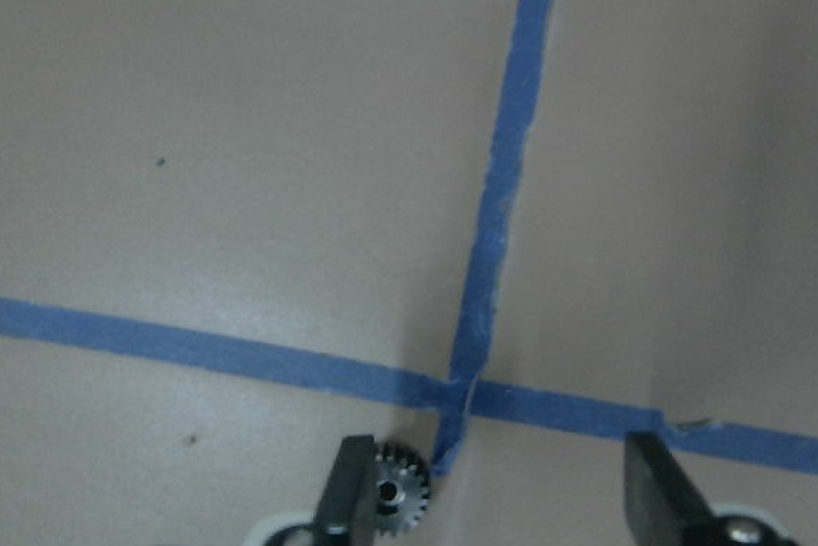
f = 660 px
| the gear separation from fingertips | 3 cm |
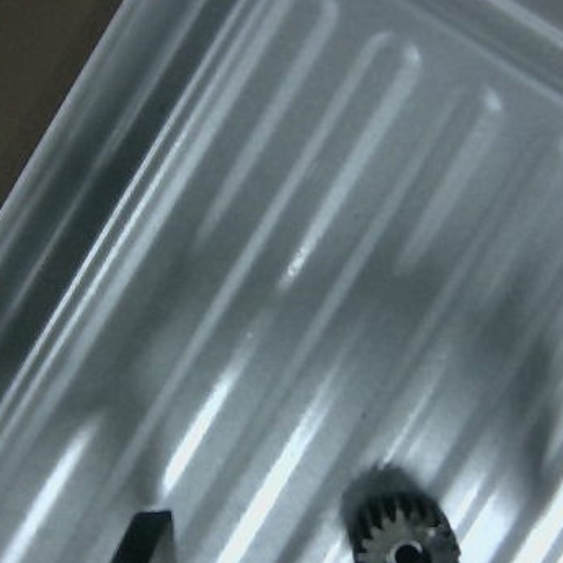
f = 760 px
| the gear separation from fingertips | 1 cm |
